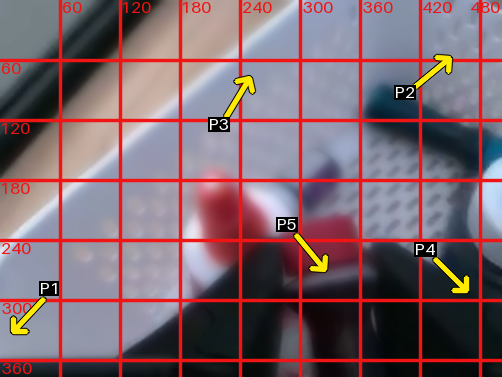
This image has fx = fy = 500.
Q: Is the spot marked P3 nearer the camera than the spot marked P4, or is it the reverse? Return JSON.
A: {"estimate": "spot marked P4"}
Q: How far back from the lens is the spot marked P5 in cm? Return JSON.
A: {"estimate_cm": 9.4}
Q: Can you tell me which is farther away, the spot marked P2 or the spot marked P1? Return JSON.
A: {"estimate": "spot marked P2"}
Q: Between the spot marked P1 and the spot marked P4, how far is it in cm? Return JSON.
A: {"estimate_cm": 12.5}
